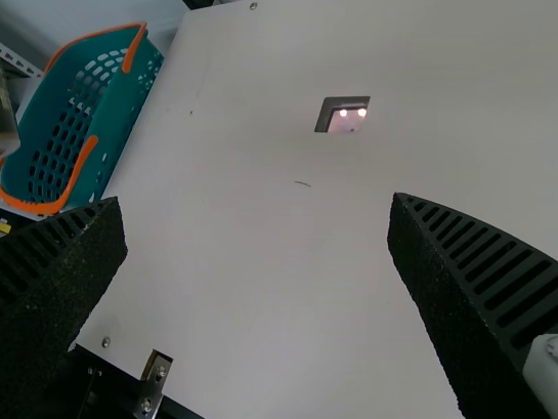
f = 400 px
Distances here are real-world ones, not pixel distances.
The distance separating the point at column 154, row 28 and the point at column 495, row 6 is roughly 76.7 centimetres.
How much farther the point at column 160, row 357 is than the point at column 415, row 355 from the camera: 13.9 centimetres.
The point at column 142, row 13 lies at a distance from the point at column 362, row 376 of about 89.9 centimetres.
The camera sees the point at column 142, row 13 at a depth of 91.4 centimetres.
